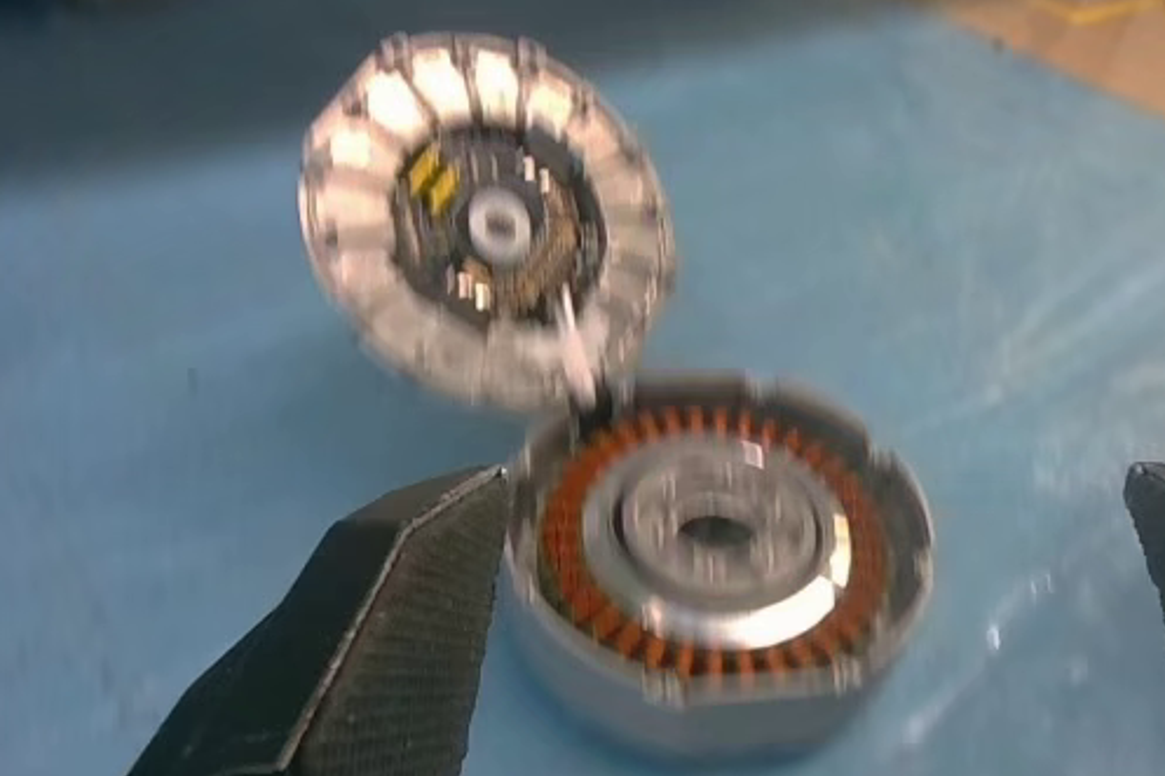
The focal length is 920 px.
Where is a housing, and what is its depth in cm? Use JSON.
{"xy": [718, 561], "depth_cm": 18.7}
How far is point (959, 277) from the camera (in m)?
0.338
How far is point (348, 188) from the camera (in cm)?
18.5
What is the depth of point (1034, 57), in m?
0.542
